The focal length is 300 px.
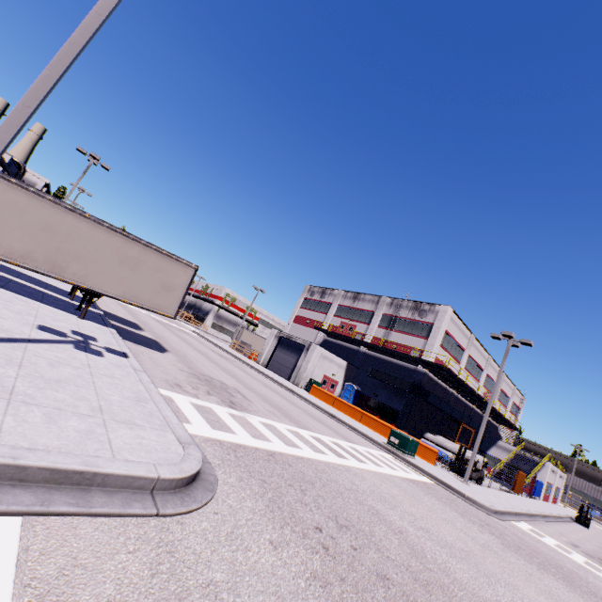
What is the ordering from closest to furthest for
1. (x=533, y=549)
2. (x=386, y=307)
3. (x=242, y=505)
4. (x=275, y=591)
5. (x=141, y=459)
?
1. (x=275, y=591)
2. (x=141, y=459)
3. (x=242, y=505)
4. (x=533, y=549)
5. (x=386, y=307)

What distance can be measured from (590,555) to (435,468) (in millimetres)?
8293

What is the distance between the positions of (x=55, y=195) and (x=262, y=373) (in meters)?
63.3

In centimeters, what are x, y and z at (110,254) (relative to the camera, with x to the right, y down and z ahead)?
(-795, -194, 1257)

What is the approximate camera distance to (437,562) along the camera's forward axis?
6355 mm

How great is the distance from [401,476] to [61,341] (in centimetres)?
1369

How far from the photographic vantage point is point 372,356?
121 feet

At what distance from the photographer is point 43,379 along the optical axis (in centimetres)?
535

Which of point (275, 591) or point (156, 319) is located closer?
point (275, 591)

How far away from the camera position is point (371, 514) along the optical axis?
717 centimetres

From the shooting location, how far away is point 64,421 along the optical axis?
4.34 metres

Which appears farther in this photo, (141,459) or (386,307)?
(386,307)

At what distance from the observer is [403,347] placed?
34.7 metres

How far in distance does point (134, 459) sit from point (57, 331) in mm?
6810

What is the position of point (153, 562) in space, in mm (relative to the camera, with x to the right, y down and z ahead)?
(-1517, 2690, 3102)

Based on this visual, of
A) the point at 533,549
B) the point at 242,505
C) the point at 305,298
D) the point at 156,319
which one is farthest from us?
the point at 305,298

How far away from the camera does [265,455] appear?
25.4 feet

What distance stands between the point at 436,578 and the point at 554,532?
20.2 metres

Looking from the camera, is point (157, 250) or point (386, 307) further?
point (386, 307)

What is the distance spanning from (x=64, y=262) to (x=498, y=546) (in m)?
18.2

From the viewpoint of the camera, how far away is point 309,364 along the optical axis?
32.1 metres

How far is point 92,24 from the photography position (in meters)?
4.95

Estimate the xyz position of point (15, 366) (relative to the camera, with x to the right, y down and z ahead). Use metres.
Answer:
(-5.06, 1.16, 5.34)
